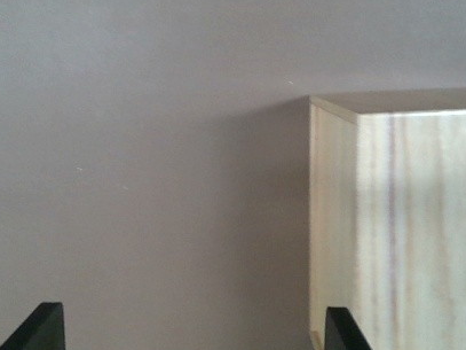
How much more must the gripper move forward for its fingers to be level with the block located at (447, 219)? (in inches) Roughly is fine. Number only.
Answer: 9
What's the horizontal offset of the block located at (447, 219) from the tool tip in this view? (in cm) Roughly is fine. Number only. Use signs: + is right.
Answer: +21
